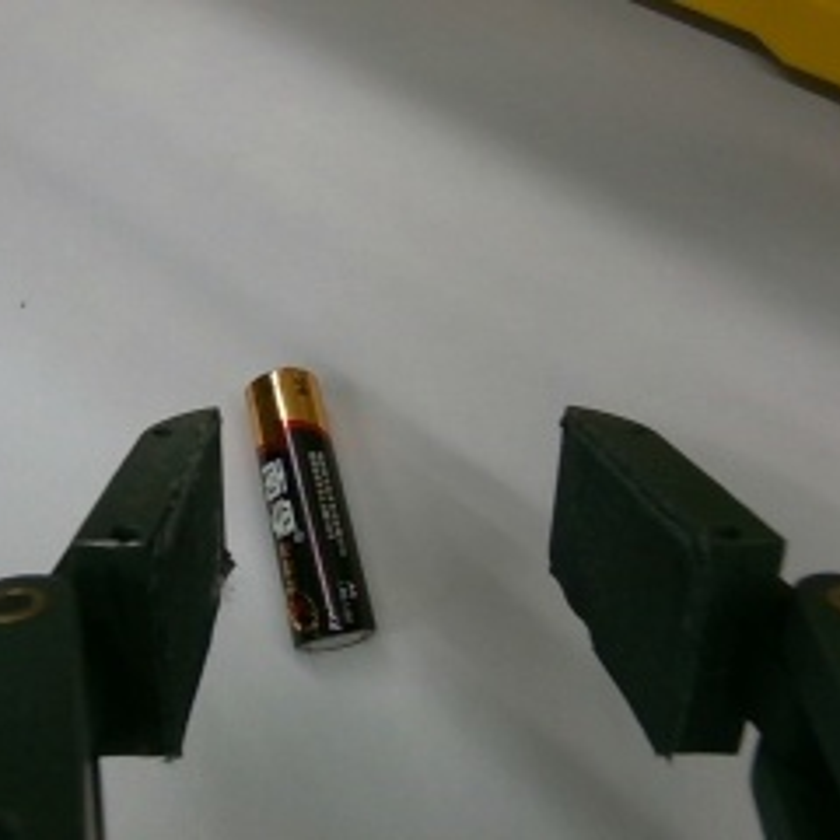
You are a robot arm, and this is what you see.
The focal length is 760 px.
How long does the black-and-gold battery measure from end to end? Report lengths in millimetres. 49
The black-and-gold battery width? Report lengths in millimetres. 12
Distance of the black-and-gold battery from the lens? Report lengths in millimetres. 127
